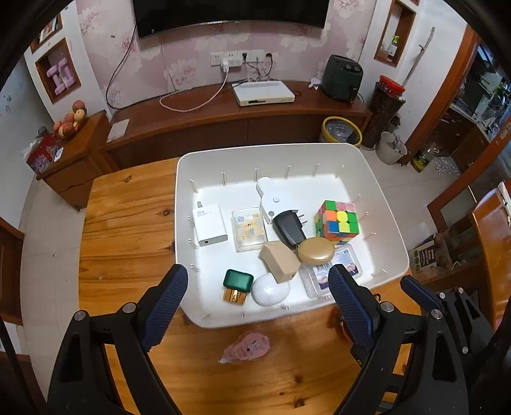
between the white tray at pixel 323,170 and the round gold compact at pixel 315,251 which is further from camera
The white tray
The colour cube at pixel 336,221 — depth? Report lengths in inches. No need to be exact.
10 inches
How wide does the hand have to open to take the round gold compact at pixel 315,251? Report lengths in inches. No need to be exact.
2 inches
